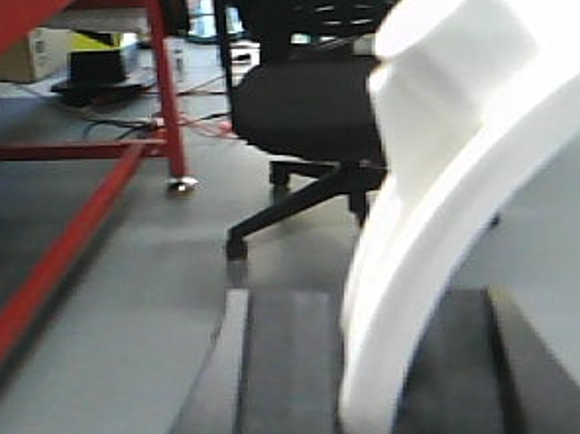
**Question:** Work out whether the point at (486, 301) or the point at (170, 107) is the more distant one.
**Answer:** When the point at (486, 301) and the point at (170, 107) are compared by camera distance, the farther is the point at (170, 107).

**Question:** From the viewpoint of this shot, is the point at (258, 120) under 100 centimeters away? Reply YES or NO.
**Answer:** NO

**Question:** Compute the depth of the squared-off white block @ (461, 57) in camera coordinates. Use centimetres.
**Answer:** The distance from the camera to the squared-off white block @ (461, 57) is 9 centimeters.

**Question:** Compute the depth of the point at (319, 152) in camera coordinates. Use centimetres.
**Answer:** The camera sees the point at (319, 152) at a depth of 197 centimeters.

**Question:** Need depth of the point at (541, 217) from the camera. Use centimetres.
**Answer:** The range from the camera to the point at (541, 217) is 230 centimeters.

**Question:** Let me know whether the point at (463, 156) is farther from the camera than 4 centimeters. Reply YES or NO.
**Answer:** YES

